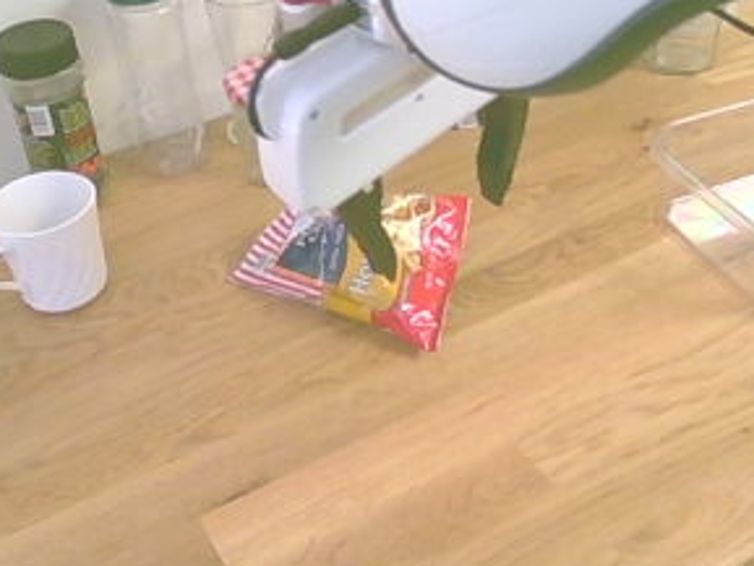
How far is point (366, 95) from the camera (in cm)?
49.1
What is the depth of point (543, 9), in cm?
31.0
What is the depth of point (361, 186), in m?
0.536
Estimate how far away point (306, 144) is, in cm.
47.9
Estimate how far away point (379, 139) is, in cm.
51.2
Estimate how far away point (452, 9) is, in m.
0.323
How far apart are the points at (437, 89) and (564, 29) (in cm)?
20.7
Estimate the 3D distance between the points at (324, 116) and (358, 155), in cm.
3.9
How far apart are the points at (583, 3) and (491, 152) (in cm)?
30.6
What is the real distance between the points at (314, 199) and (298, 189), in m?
0.013
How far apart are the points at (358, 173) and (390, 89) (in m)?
0.045
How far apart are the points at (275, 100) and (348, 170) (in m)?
0.060
